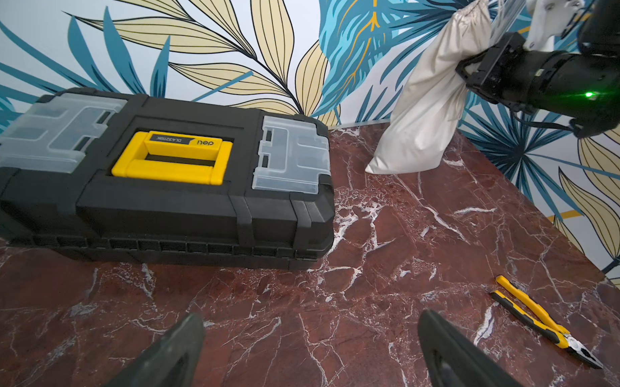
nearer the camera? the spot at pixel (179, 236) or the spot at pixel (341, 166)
The spot at pixel (179, 236)
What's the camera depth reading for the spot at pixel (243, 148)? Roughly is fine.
Roughly 30 centimeters
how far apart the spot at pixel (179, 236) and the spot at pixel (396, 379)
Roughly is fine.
Roughly 36 centimeters
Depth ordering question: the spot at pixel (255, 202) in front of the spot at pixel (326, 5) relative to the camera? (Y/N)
Y
